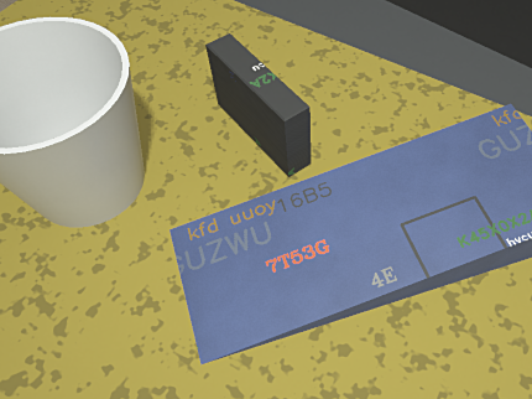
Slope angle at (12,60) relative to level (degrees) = 80
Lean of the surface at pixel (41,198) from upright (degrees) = 10
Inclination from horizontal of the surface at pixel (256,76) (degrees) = 0
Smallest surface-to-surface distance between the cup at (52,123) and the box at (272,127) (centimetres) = 5
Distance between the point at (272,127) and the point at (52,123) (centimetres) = 13
